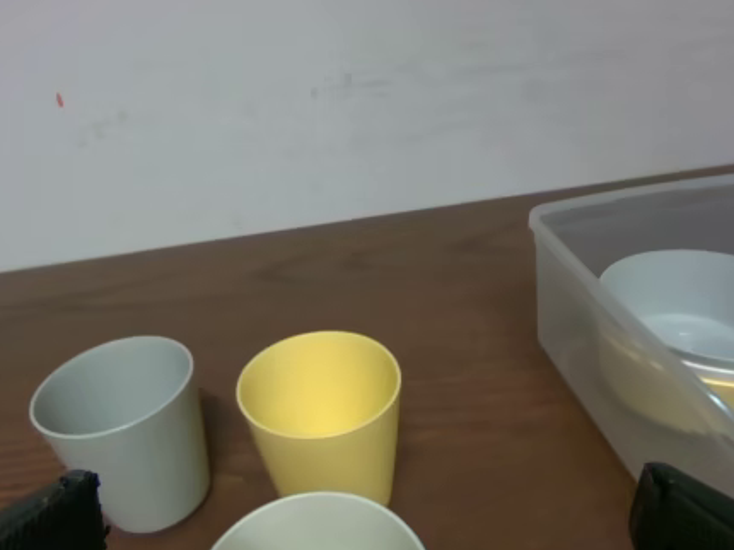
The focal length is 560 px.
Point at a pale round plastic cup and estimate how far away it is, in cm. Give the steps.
Location: (115, 407)
Edges: (83, 353), (199, 503)
Apparent size = sqrt((199 - 83)^2 + (503 - 353)^2) = 190 px
Actual size: about 10.1 cm
Distance = focal length * actual size / apparent size = 560 * 10.1 / 190 = 29.8 cm
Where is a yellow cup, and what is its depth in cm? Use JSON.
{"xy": [320, 383], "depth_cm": 29.9}
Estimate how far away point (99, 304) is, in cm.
50.4
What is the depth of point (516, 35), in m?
0.520
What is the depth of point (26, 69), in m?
0.488
